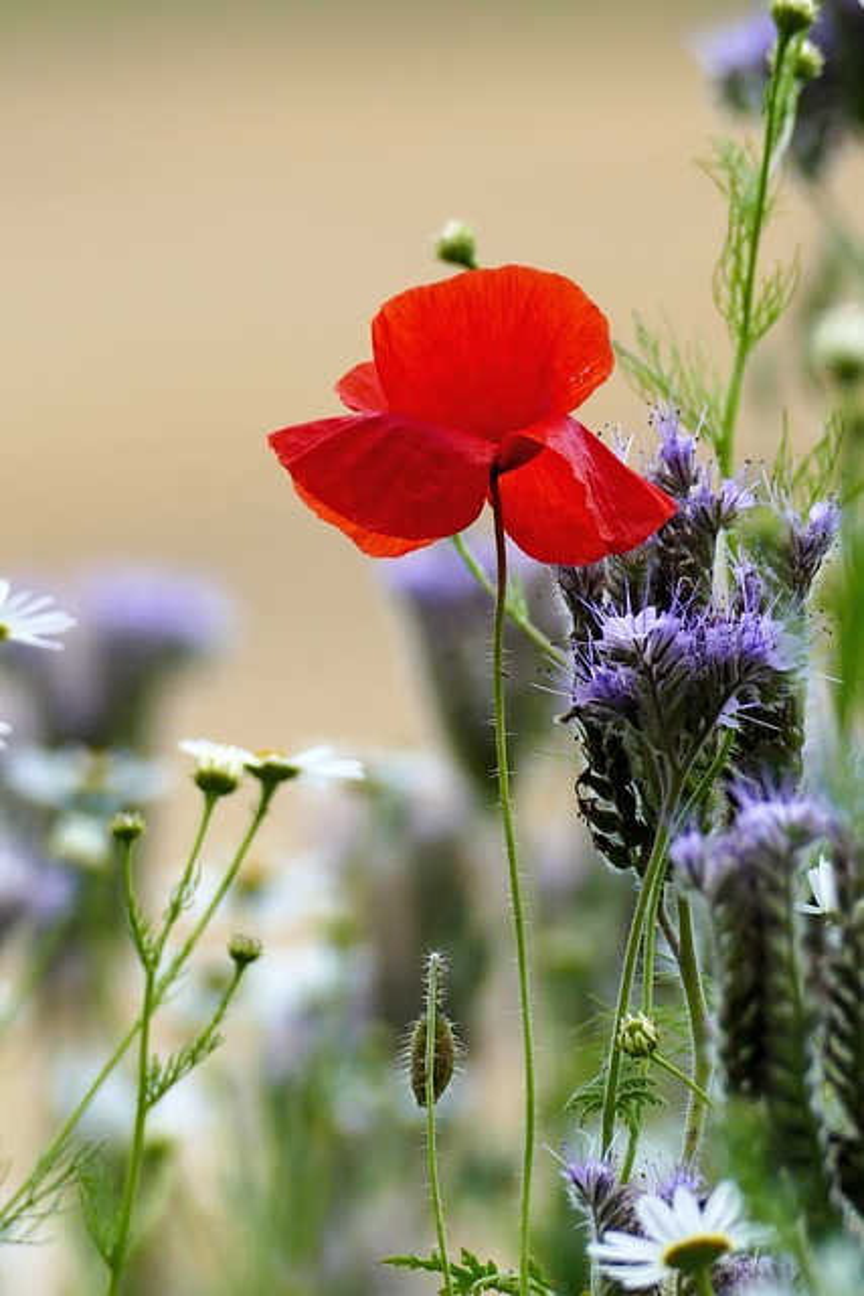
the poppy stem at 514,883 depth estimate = 60 cm.
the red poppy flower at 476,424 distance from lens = 62 cm.
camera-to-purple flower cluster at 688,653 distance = 59 cm.
